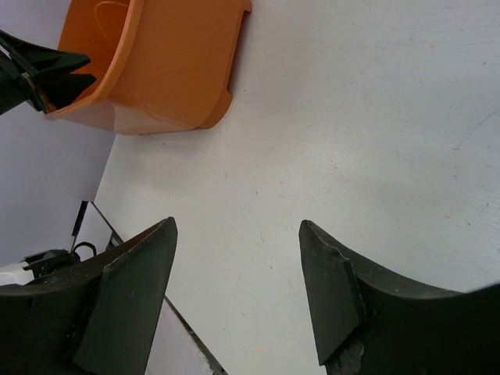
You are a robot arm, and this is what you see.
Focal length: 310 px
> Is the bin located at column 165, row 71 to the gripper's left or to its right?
Left
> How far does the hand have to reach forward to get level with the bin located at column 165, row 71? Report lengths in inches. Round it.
Approximately 10 inches
